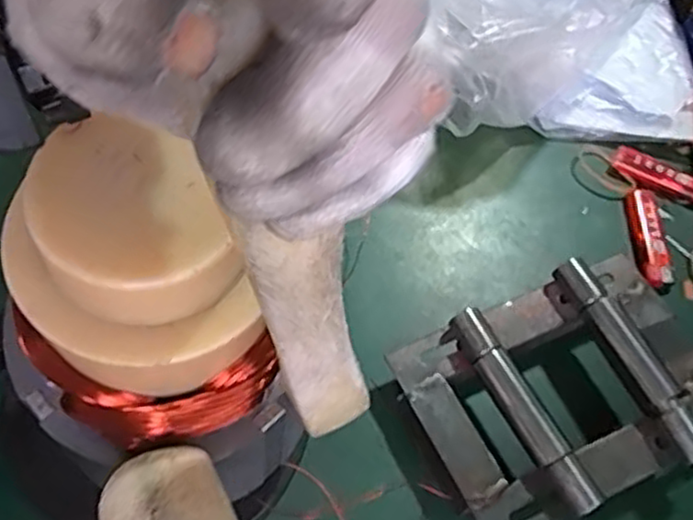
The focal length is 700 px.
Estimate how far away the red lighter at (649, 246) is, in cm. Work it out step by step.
Edge pixels: (636, 188), (661, 292)
Physical span ≈ 8.1 cm
Apparent span = sqrt((661 - 636)^2 + (292 - 188)^2) = 107 px
Depth = focal length * physical span / apparent span = 700 * 8.1 / 107 = 53.0 cm
